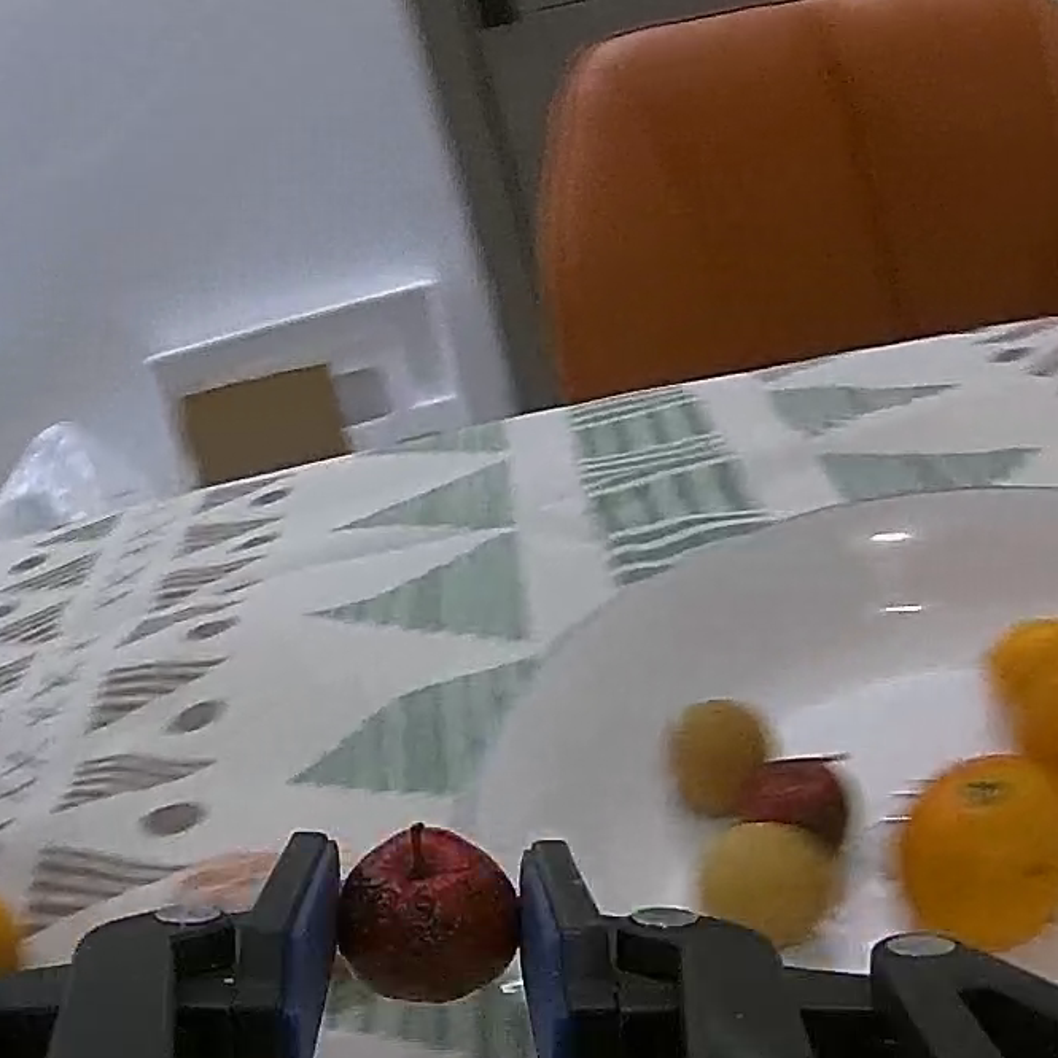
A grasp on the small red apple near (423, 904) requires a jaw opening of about 1.9 cm.
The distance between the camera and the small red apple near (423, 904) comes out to 12.2 cm.
